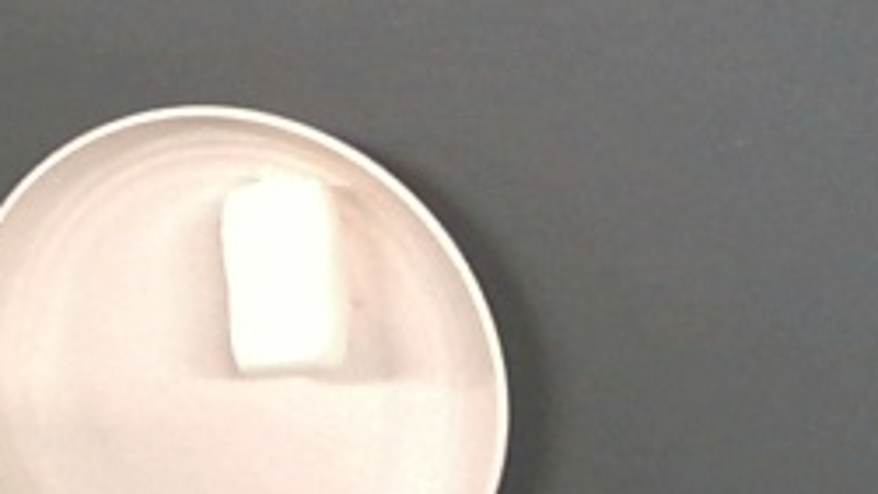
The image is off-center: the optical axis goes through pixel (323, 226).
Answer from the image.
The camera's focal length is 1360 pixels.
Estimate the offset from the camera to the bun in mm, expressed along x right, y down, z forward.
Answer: [-12, 16, 424]
